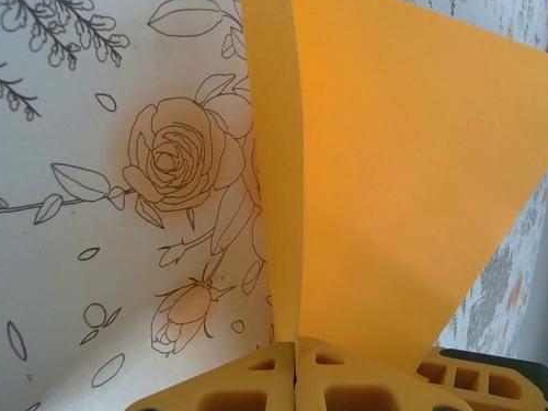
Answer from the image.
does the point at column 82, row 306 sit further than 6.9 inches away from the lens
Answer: no
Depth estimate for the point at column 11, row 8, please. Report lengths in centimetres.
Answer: It's roughly 6.9 centimetres from the lens.
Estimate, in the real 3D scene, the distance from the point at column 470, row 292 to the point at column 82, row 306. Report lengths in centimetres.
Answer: Best guess: 32.1 centimetres.
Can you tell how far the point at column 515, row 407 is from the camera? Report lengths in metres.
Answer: Roughly 0.132 metres.
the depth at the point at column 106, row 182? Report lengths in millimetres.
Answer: 87 millimetres, roughly.
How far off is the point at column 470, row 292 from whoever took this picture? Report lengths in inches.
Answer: Around 13.3 inches.
